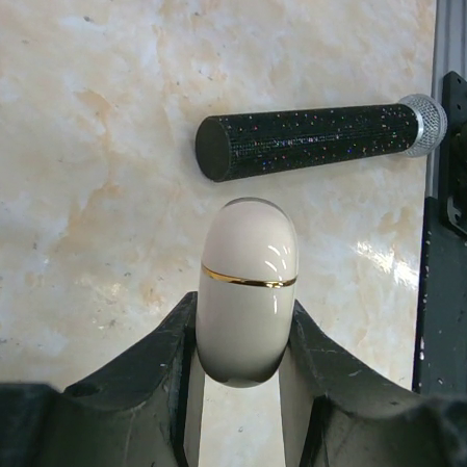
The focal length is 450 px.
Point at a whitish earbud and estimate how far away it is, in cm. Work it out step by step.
Location: (250, 254)
Endpoints: (236, 386), (256, 199)
Apparent size = √((256 − 236)² + (386 − 199)²) = 188 px
Physical size ≈ 4.3 cm
Depth = focal length × physical size / apparent size = 450 × 4.3 / 188 = 10.3 cm
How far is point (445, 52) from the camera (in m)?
0.51
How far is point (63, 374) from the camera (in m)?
0.21
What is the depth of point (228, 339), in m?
0.10
